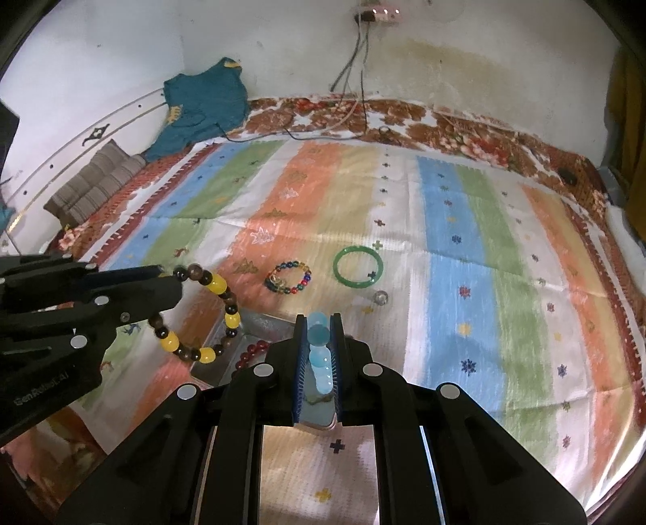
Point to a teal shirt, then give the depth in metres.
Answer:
[202, 109], 0.771 metres

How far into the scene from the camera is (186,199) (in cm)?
50.7

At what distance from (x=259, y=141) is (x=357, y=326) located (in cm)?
65.0

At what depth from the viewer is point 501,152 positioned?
0.623 metres

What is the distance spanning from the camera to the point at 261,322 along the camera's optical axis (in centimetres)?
25.4

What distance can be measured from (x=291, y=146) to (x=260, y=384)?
68.3cm

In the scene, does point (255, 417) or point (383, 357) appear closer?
point (255, 417)

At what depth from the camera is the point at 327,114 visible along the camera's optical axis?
0.790 meters

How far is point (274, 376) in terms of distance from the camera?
7.4cm

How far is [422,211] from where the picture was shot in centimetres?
44.4

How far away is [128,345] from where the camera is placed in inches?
10.40

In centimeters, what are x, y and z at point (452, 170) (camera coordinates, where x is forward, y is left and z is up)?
(56.4, -34.9, 25.1)

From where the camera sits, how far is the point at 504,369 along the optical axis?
0.779 ft

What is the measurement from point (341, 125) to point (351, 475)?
86.6cm

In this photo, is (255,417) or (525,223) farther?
(525,223)

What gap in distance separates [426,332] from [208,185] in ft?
1.818

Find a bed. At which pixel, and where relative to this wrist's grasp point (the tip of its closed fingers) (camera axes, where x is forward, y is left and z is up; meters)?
(444, 226), offset (0.284, -0.224, 0.105)

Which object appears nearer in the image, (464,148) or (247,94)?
(464,148)

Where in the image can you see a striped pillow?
(90, 183)

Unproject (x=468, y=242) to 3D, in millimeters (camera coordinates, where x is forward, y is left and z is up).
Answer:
(386, -261, 38)
